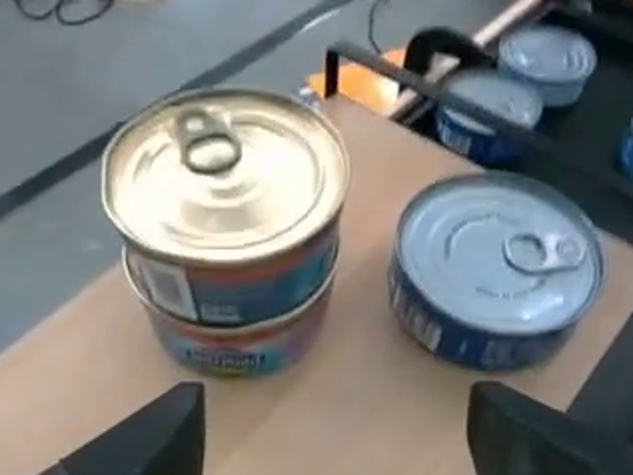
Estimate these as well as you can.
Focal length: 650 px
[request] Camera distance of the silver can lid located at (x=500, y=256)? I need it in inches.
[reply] 11in.
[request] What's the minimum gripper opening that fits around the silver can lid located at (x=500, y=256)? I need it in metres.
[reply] 0.08m.
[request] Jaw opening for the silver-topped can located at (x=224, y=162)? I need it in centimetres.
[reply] 8cm.
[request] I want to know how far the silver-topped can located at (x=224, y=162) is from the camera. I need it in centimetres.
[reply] 23cm.
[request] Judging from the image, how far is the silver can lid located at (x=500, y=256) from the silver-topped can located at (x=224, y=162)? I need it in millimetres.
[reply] 121mm.
